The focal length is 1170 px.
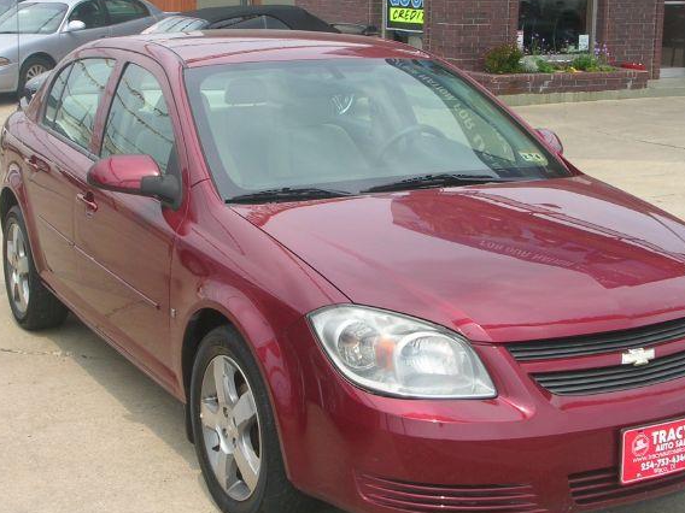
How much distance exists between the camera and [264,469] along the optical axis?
3717 mm

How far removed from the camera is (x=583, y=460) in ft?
11.0

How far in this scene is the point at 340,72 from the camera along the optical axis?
499 cm

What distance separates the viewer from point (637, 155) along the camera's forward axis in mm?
11690

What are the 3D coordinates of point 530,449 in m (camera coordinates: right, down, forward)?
(0.53, 0.54, 3.29)

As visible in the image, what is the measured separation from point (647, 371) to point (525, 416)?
0.45 metres

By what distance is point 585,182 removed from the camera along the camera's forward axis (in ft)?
16.1

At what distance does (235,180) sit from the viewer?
172 inches

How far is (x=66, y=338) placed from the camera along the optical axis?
20.6 ft

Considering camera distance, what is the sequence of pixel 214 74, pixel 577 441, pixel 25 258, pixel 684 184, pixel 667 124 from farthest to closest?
1. pixel 667 124
2. pixel 684 184
3. pixel 25 258
4. pixel 214 74
5. pixel 577 441

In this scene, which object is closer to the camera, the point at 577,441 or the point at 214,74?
the point at 577,441

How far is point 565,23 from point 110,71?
1250 cm

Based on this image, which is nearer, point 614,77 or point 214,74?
point 214,74

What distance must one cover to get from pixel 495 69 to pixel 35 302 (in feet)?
34.7

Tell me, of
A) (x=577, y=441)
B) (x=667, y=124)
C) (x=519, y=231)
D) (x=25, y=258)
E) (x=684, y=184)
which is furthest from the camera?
(x=667, y=124)

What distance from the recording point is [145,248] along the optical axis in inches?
179

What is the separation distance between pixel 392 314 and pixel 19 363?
3004 millimetres

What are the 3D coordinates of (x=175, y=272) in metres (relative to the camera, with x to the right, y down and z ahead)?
(-0.61, 0.06, 4.27)

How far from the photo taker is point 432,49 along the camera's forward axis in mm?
16211

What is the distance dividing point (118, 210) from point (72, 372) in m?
1.26

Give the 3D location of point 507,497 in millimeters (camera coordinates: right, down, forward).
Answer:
(469, 689, 3338)

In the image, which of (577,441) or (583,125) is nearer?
(577,441)

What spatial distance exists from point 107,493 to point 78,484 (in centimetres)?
14
